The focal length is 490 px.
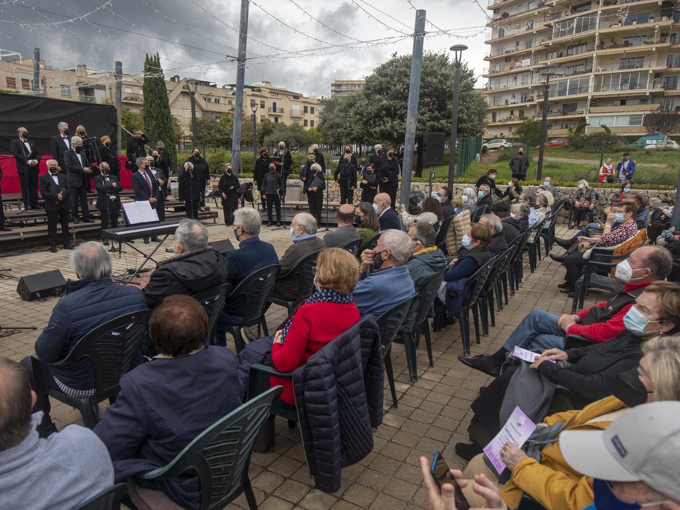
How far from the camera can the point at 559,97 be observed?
53.8 metres

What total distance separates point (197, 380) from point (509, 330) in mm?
4617

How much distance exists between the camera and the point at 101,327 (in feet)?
8.87

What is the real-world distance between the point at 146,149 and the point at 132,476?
14.0 metres

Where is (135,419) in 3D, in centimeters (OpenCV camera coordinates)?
(-83, 67, 189)

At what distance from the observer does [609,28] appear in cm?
4955

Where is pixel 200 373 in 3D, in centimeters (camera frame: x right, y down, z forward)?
(-60, 52, 204)

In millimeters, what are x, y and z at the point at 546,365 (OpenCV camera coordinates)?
(1134, 619, 2728)

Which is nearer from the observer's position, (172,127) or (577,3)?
(172,127)

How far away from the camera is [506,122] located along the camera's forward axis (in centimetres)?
6130

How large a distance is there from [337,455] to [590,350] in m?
1.58

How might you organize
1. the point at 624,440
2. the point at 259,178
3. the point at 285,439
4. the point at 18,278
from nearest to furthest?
the point at 624,440 → the point at 285,439 → the point at 18,278 → the point at 259,178

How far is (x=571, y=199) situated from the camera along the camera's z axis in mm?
14661

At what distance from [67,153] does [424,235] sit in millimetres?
8006

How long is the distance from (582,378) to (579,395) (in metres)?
0.14

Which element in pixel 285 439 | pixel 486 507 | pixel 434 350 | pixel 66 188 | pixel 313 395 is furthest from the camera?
pixel 66 188

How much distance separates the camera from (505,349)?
374cm

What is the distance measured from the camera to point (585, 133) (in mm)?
44409

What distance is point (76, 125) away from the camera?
47.6 feet

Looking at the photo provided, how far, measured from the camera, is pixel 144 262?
7083 millimetres

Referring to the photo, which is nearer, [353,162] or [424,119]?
[353,162]

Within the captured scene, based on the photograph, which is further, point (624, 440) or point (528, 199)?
point (528, 199)

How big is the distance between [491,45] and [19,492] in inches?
2751
